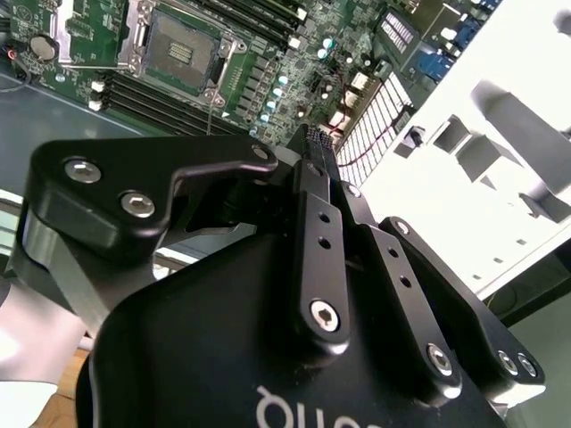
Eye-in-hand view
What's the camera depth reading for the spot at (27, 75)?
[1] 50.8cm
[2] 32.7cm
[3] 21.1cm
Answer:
2
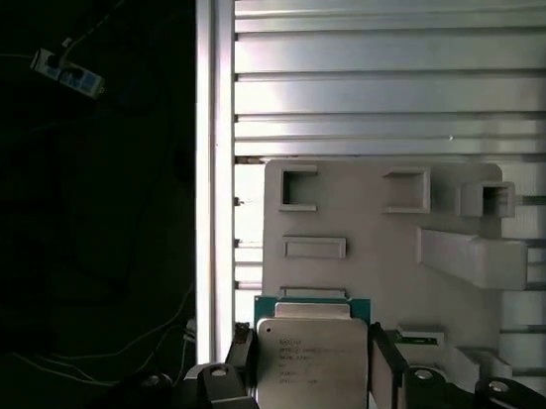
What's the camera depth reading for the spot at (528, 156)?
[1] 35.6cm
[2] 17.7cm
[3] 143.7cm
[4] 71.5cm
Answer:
1
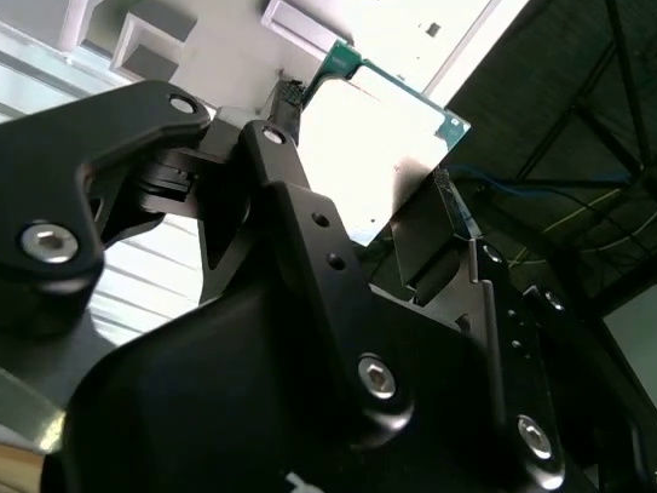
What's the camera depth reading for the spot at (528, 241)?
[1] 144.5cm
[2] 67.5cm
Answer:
1
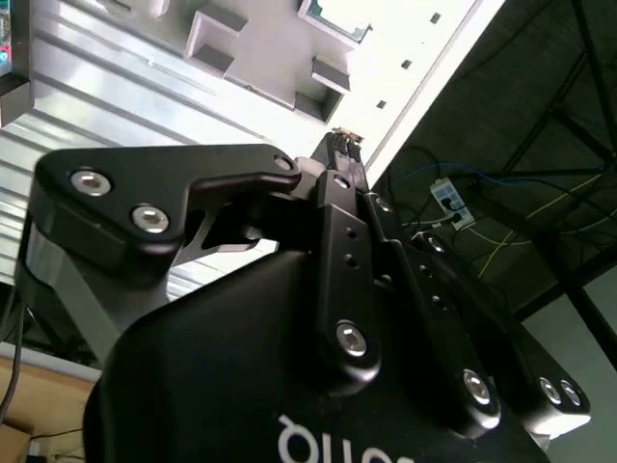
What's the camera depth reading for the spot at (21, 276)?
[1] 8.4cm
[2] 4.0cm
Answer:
1
